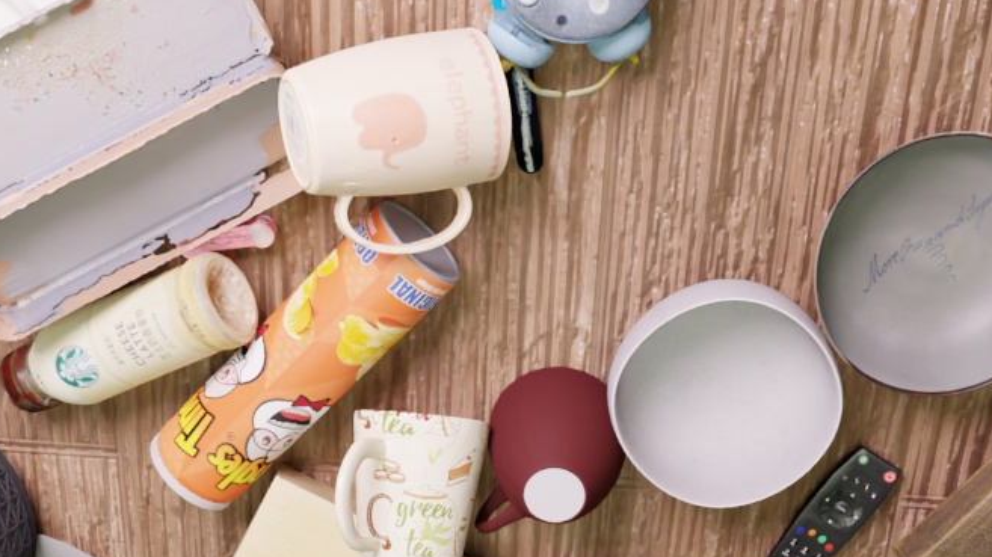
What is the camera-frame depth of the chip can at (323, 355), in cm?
82.0
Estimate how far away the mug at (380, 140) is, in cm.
73.0
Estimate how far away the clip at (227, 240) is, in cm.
81.1
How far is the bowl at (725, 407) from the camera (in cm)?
81.7
